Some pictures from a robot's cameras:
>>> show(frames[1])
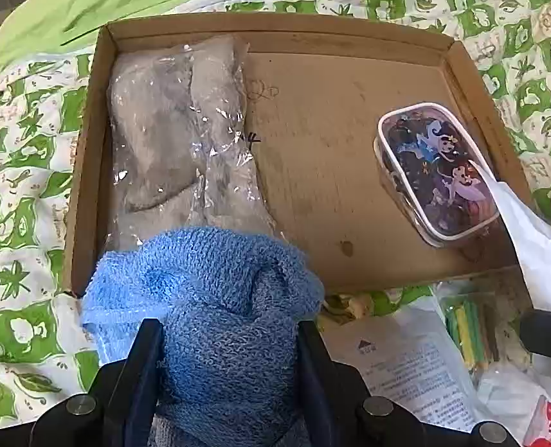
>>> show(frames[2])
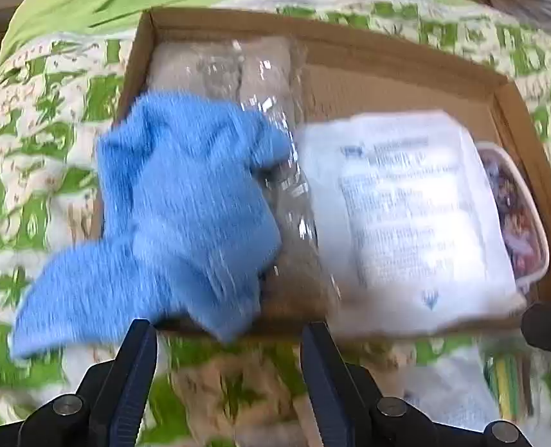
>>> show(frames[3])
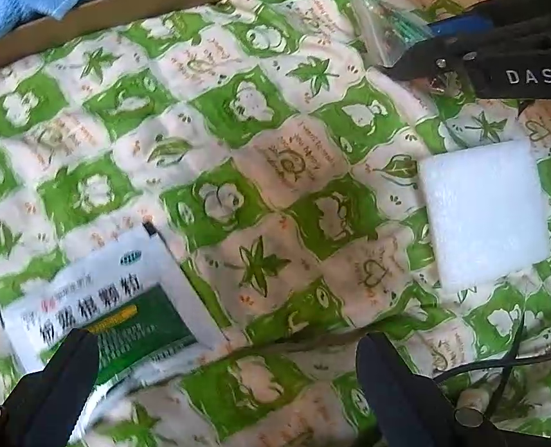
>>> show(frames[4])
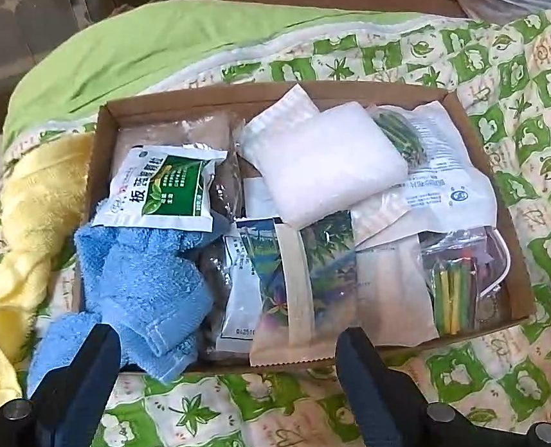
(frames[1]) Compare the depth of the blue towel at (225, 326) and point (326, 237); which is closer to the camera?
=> The blue towel at (225, 326).
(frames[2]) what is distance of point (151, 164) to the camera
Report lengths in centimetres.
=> About 15.9 centimeters.
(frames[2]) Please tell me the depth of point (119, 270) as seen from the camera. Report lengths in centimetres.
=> About 14.6 centimeters.
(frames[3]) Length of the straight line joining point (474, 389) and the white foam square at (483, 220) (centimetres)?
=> About 9.1 centimeters.
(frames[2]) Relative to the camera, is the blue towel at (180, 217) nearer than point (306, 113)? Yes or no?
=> Yes.
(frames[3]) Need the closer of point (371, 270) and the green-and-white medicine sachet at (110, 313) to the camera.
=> The green-and-white medicine sachet at (110, 313).
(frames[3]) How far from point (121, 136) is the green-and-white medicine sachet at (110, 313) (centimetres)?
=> About 8.9 centimeters.
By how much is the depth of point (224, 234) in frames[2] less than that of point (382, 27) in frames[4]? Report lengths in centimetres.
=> 23.4 centimeters.
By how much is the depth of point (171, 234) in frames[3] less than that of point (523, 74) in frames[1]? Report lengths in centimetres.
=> 13.5 centimeters.
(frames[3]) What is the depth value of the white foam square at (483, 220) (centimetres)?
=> About 18.6 centimeters.
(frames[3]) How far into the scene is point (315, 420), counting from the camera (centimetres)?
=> About 14.6 centimeters.
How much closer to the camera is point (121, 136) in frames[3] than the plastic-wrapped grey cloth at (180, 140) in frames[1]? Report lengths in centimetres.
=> 4.6 centimeters.
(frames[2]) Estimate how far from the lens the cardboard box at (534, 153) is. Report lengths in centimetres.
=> About 26.9 centimeters.
